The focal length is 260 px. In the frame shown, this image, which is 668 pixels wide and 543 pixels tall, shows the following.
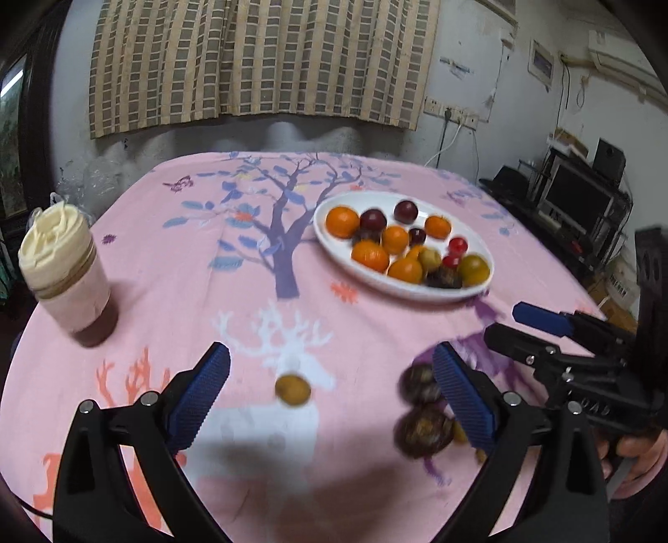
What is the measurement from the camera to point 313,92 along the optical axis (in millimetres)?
774

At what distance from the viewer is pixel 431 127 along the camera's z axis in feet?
3.31

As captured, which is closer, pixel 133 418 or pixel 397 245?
pixel 133 418

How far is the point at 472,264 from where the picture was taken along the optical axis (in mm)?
262

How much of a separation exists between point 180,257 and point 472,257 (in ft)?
1.13

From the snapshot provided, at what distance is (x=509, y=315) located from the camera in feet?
0.89

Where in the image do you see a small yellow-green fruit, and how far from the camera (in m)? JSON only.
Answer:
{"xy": [293, 389], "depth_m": 0.165}

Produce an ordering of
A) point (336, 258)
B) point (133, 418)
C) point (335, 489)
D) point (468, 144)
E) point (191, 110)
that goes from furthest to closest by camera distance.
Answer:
1. point (468, 144)
2. point (191, 110)
3. point (336, 258)
4. point (335, 489)
5. point (133, 418)

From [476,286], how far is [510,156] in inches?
55.62

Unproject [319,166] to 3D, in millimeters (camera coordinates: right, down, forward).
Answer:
(-25, -248, 548)

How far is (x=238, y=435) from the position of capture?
0.14m

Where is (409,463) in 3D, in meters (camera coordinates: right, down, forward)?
(0.057, 0.136, 0.143)

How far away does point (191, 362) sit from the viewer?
18.0 centimetres

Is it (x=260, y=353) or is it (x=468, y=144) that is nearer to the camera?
(x=260, y=353)

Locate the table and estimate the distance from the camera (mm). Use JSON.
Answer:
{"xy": [175, 251], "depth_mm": 279}

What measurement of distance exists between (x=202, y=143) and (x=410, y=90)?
2.857ft

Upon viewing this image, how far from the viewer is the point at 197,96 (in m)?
0.61

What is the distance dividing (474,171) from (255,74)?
3.853ft

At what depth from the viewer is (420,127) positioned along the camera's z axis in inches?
39.57
